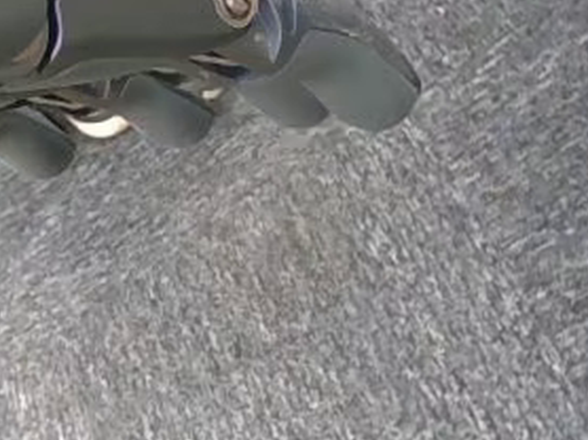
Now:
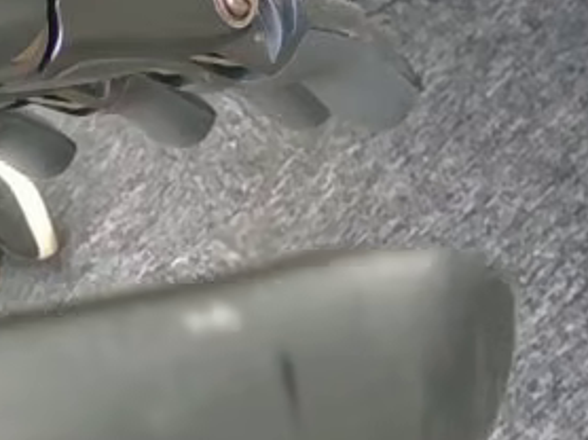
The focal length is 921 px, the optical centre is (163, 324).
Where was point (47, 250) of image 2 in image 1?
hidden
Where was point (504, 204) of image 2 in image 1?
out of view
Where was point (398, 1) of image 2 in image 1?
out of view
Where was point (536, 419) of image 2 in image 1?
out of view
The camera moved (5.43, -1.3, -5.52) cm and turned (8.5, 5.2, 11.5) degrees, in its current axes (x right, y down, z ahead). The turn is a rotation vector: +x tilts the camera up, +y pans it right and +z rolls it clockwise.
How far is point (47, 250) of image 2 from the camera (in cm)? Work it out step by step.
Match in image 1: hidden, so can't triangulate
Estimated depth ≈ 98.1 cm
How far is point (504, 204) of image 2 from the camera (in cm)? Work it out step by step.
Match in image 1: out of view, so can't triangulate
Estimated depth ≈ 74.0 cm
